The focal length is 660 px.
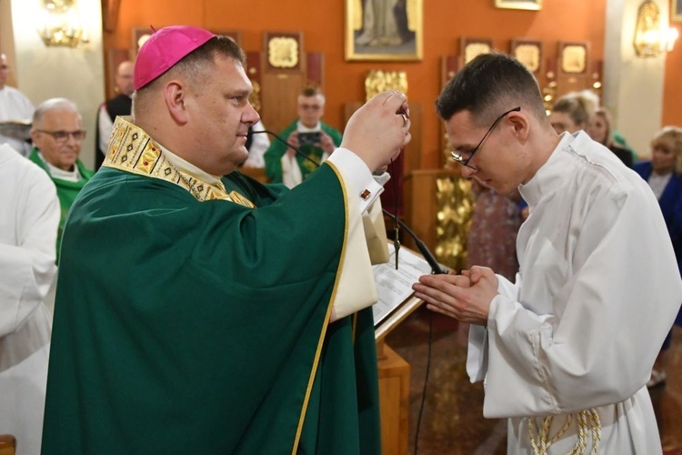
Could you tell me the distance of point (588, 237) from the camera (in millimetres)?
1583

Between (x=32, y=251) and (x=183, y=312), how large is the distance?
1.52 meters

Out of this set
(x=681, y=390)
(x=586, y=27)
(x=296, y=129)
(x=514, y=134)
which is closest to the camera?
(x=514, y=134)

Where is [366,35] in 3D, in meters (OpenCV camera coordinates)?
(0.33, -2.41, 8.29)

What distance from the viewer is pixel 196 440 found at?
1.47m

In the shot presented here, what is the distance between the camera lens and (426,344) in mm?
5531

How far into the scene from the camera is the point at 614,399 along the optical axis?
1.52 meters

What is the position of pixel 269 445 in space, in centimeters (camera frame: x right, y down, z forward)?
(-17, 51, 154)

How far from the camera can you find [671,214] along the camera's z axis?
14.9 feet

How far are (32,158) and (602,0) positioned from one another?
26.9ft

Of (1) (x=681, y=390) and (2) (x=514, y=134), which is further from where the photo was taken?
(1) (x=681, y=390)

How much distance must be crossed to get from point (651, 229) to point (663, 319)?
21 cm

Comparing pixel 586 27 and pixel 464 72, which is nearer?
pixel 464 72

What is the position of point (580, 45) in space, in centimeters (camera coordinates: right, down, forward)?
(332, -253, 913)

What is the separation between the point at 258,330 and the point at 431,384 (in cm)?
338

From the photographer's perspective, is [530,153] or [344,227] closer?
[344,227]

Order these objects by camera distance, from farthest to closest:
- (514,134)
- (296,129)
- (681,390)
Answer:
(296,129) → (681,390) → (514,134)

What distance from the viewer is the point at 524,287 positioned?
72.1 inches

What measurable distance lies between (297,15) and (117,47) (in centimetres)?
217

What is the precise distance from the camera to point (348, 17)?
8133 millimetres

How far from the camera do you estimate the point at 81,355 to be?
1.53m

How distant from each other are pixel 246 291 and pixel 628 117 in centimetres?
908

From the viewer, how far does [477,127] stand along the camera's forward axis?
1.80 metres
